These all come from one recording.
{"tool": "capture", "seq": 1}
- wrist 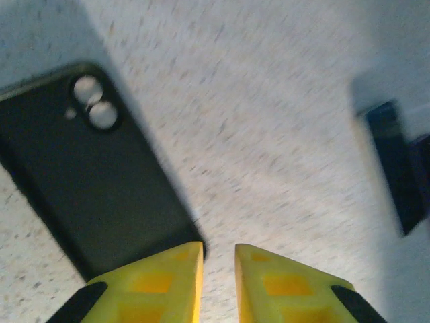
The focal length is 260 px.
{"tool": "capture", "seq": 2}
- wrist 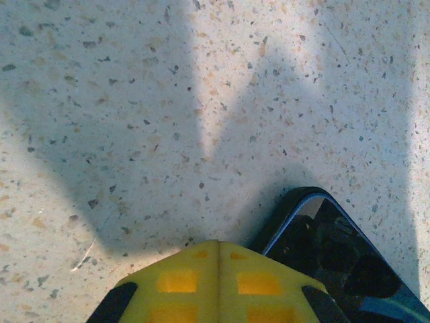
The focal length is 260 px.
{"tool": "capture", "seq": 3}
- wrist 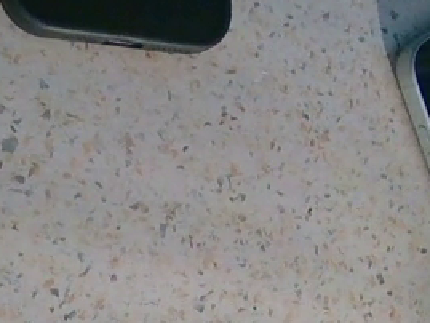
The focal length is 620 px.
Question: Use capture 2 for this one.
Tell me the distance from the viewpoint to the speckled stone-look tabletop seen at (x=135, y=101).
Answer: ~86 mm

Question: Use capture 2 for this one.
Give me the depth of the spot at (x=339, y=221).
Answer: ~116 mm

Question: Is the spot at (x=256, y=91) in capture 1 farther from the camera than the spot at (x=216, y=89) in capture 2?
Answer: yes

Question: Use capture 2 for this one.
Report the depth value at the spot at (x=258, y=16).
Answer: ~108 mm

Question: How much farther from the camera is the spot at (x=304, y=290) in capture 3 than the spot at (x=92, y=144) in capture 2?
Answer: 145 mm

